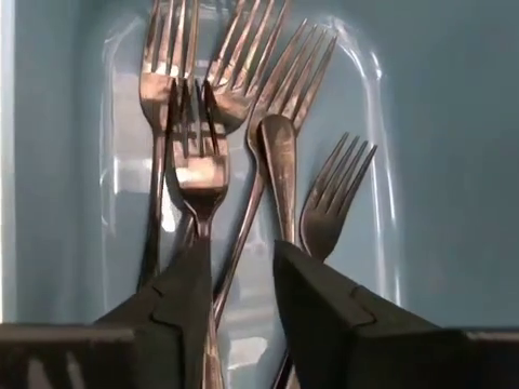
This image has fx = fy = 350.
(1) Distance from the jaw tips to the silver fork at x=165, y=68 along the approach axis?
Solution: 3.0 inches.
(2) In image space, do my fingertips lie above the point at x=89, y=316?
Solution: Yes.
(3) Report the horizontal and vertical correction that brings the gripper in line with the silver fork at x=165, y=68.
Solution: 1.2 inches left, 2.1 inches up.
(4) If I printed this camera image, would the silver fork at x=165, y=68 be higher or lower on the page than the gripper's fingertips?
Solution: Higher.
